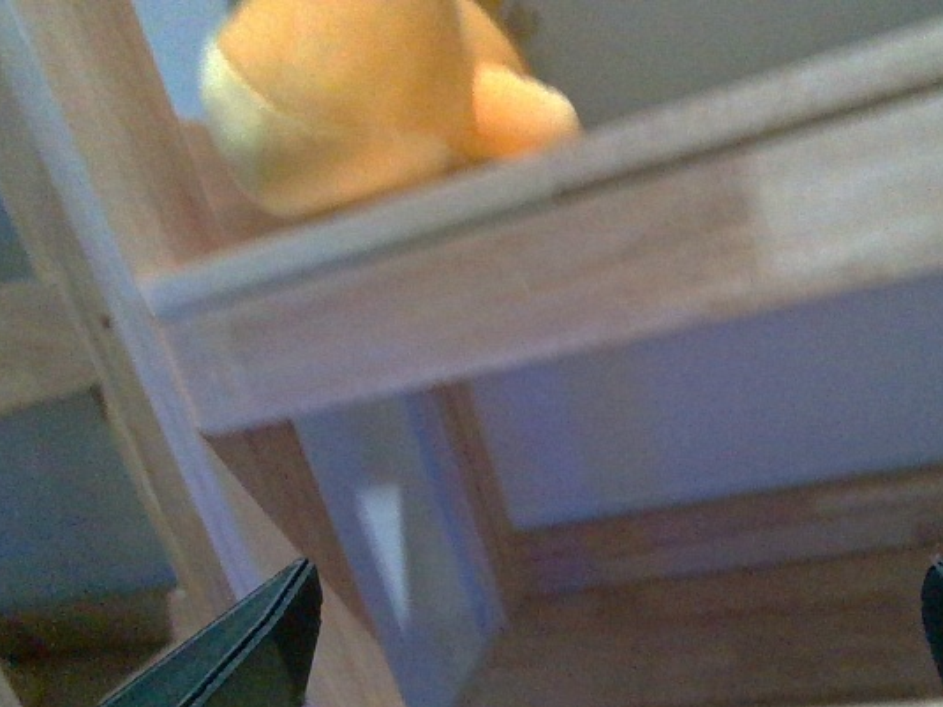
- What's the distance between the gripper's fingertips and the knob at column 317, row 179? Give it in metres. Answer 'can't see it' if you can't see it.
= can't see it
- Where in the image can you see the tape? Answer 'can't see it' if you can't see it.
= can't see it
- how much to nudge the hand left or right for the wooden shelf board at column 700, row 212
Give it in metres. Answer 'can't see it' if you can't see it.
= 0.038 to the right
